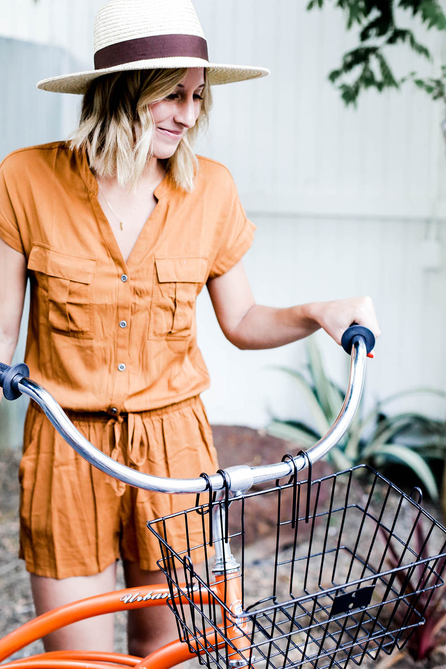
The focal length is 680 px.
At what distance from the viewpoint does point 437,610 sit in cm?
235

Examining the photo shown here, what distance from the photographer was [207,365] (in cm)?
352

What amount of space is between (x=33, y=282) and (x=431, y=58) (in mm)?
2570

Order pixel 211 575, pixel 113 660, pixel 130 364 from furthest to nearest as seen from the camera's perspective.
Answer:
pixel 211 575 → pixel 130 364 → pixel 113 660

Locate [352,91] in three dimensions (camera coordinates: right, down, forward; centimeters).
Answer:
(63, -118, 327)

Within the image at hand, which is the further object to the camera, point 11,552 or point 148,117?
point 11,552

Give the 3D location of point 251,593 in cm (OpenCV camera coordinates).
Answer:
(12, 106, 281)

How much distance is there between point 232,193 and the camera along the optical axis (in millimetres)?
1575

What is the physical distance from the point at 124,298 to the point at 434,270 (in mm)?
2546

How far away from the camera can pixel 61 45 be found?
2.93m

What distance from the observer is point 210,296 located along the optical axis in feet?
5.52

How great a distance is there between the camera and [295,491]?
0.92 meters

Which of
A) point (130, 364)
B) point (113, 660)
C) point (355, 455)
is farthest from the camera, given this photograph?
point (355, 455)

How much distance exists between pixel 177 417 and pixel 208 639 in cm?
51

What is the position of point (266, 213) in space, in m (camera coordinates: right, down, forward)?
(0.22, -0.60, 3.37)

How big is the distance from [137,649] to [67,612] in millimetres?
463

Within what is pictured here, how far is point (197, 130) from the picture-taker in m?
1.55

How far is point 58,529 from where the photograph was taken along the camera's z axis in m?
1.46

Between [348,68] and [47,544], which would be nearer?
[47,544]

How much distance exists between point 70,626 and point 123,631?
1.33 m

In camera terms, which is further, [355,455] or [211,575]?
[355,455]

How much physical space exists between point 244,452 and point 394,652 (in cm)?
124

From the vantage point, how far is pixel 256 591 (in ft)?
9.34
